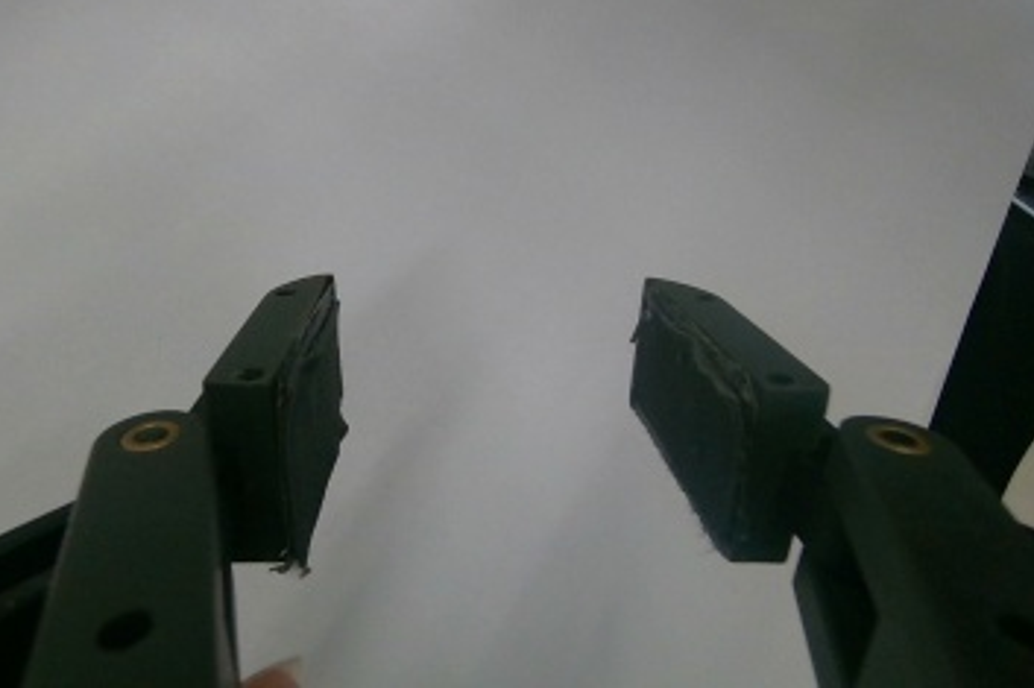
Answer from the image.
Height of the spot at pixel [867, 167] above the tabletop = 0.0 cm
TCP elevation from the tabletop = 6.9 cm
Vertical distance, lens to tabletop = 16.7 cm
